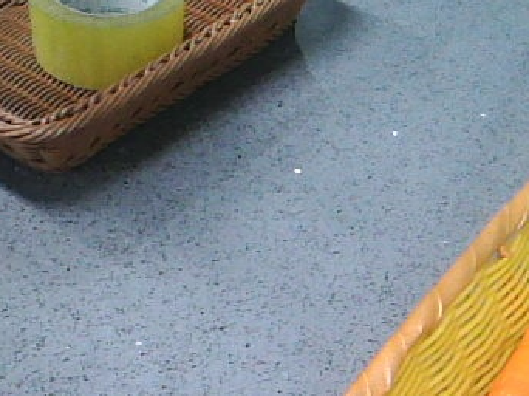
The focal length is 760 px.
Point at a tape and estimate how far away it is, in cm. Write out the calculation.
Position in the image: (104, 17)
Opposite edges: (30, 19), (183, 19)
Size in pixels = 183 - 30 = 153 px
True size ≈ 10.4 cm
Distance = focal length * true size / size in pixels = 760 * 10.4 / 153 = 51.7 cm
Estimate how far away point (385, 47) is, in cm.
62.0
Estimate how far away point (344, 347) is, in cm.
41.6
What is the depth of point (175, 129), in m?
0.538
